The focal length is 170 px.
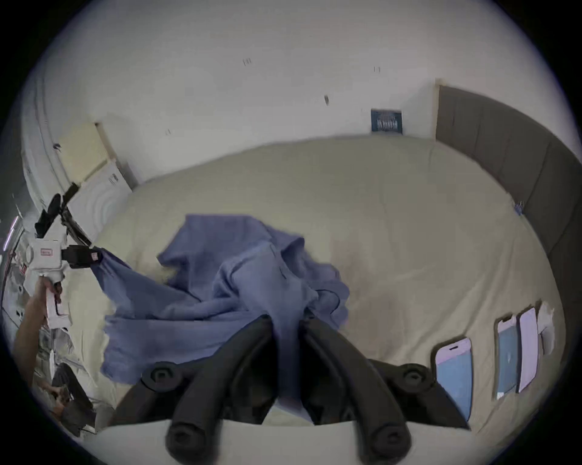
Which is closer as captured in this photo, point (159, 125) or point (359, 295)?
point (359, 295)

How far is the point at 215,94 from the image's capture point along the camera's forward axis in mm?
658

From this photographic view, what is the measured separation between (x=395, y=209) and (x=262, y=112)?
0.797 m

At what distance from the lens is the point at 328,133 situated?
2.579 feet

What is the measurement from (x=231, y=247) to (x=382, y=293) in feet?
0.897

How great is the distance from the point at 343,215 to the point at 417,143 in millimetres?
602

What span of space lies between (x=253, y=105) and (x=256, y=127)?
12.5cm

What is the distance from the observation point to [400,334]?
17.2cm

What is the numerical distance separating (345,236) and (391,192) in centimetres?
18.3

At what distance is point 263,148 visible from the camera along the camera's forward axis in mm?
783

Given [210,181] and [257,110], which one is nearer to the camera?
[210,181]

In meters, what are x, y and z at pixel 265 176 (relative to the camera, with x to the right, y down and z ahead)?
(-0.082, -0.180, 0.532)

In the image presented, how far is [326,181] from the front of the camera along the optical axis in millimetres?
440

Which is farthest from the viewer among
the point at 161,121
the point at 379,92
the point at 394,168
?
the point at 161,121

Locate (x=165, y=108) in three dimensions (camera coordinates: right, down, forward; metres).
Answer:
(-0.765, -0.763, 0.681)

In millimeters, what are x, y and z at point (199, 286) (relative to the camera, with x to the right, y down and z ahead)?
(-157, 92, 260)

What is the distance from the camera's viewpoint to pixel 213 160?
2.781ft

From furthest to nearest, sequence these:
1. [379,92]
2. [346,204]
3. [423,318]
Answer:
[379,92]
[346,204]
[423,318]

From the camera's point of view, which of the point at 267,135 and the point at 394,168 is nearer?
the point at 394,168

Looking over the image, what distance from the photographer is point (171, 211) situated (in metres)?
0.523

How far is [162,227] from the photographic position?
1.523 ft

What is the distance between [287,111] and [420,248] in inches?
32.83

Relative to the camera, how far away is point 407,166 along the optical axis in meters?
0.424
